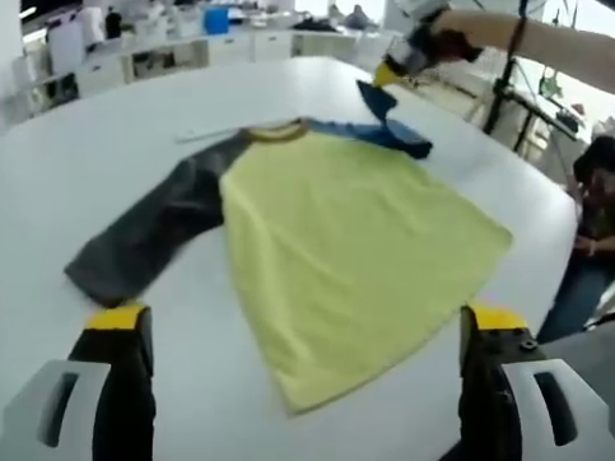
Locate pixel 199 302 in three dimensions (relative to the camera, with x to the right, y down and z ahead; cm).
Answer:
(-10.1, 7.1, 23.7)

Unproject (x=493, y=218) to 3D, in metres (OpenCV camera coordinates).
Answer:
(0.292, -0.010, 0.353)

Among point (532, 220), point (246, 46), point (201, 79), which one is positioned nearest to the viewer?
point (532, 220)

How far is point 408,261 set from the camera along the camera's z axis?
290mm

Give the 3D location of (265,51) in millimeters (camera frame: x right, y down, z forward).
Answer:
(-376, -1572, 1999)

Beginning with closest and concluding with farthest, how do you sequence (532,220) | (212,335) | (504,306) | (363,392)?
(363,392)
(212,335)
(504,306)
(532,220)

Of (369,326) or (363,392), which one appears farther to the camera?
(369,326)

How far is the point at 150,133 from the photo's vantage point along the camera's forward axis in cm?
45.8

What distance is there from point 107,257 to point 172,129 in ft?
1.09

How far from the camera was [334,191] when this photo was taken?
0.36 meters

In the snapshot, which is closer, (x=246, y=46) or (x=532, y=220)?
(x=532, y=220)

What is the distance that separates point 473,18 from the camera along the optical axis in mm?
223

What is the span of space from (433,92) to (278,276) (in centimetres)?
403.5

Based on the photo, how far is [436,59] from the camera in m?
0.30

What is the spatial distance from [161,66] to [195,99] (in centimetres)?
409.7

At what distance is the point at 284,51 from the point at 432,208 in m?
2.40

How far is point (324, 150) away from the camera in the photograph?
1.436ft

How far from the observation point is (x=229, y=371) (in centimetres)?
19.6

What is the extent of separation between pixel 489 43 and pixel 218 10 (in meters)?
2.35

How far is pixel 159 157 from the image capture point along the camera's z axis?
39.7 cm

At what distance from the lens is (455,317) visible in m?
0.24

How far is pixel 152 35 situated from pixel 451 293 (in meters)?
2.40

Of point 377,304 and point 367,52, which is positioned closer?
point 377,304
